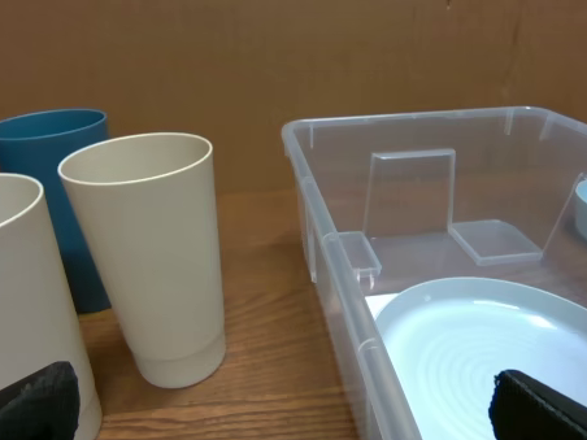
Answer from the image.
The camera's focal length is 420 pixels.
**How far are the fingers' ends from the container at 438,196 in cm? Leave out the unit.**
41.6

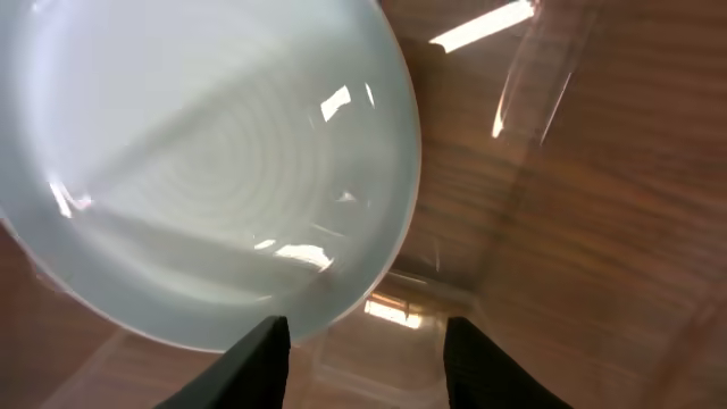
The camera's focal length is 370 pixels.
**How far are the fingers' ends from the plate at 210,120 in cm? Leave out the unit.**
10.9

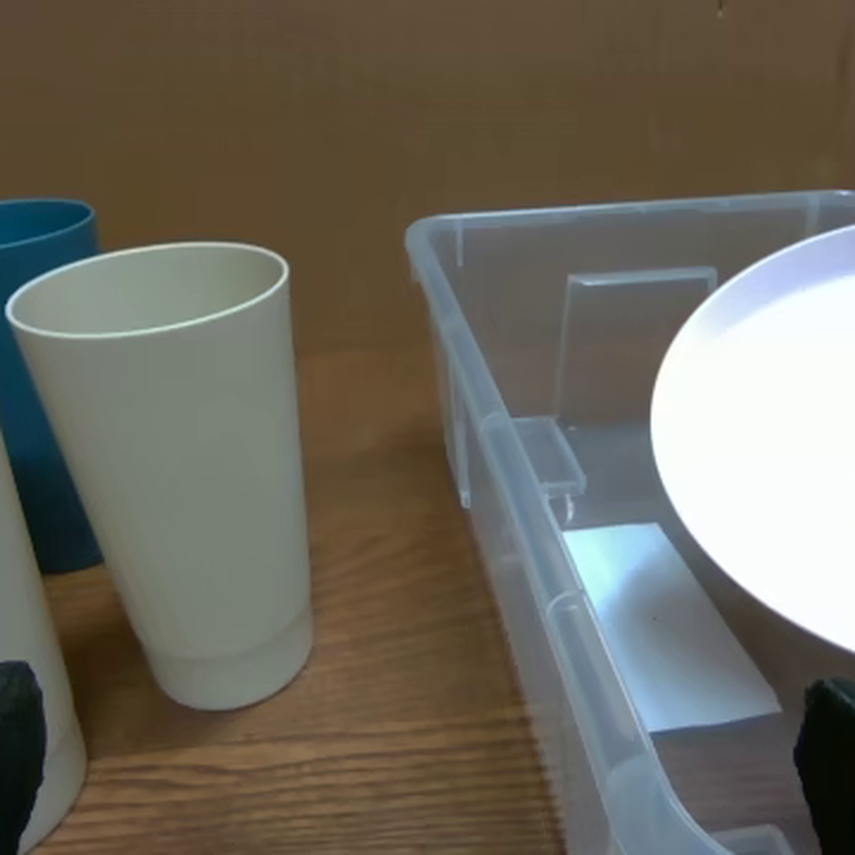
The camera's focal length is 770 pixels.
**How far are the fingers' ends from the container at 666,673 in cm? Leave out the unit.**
22.8

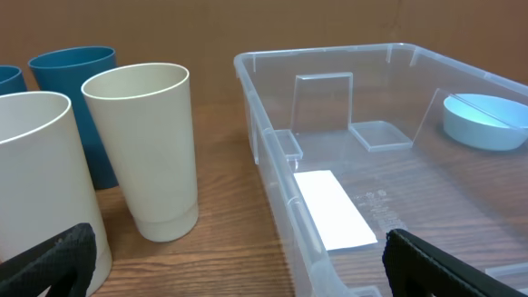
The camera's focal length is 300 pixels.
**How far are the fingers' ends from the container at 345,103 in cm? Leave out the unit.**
41.3

